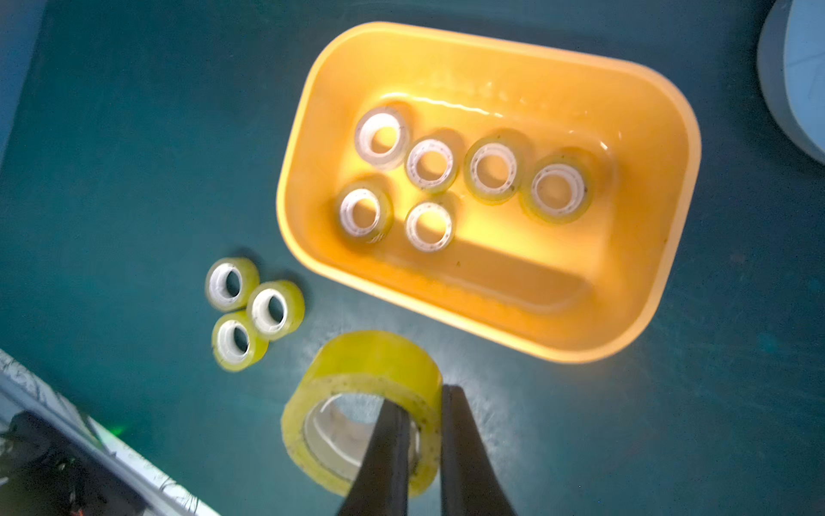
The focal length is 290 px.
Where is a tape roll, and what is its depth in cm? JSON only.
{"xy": [227, 302], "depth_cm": 27.3}
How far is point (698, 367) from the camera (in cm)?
21.0
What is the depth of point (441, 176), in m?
0.243
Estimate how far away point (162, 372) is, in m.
0.302
